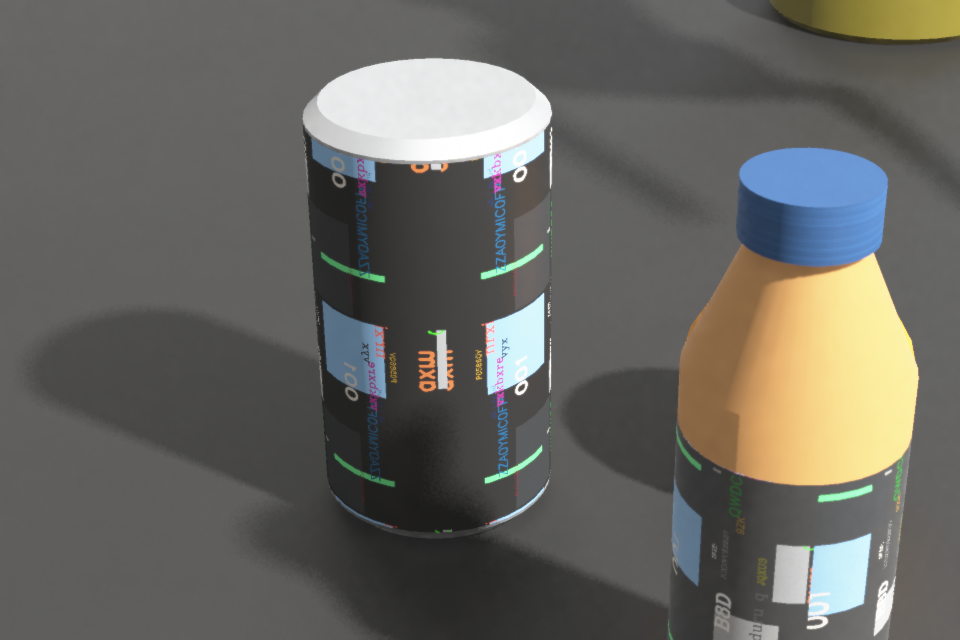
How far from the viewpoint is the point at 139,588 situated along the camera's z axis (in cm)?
48.3

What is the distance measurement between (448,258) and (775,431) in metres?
0.12

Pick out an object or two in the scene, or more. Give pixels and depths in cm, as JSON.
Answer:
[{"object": "bottle", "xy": [794, 417], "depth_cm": 36.1}]

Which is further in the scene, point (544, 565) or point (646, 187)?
point (646, 187)

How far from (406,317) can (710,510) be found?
0.11 meters

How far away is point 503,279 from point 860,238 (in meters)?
0.13

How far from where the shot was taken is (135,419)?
56.0 centimetres

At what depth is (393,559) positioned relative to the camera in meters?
0.49

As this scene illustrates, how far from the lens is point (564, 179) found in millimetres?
717

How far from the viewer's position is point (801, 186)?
0.36m

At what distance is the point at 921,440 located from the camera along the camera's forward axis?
542 mm

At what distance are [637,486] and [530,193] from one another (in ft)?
0.35

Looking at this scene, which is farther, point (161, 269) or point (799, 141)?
point (799, 141)

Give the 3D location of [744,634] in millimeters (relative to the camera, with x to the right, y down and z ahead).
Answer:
(58, 69, 390)

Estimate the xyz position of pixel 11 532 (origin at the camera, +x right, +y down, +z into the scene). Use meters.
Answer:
(-0.134, 0.061, 0.507)

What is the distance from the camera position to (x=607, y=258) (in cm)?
65.4

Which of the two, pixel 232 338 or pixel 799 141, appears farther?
pixel 799 141

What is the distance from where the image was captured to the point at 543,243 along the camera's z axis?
0.47 metres
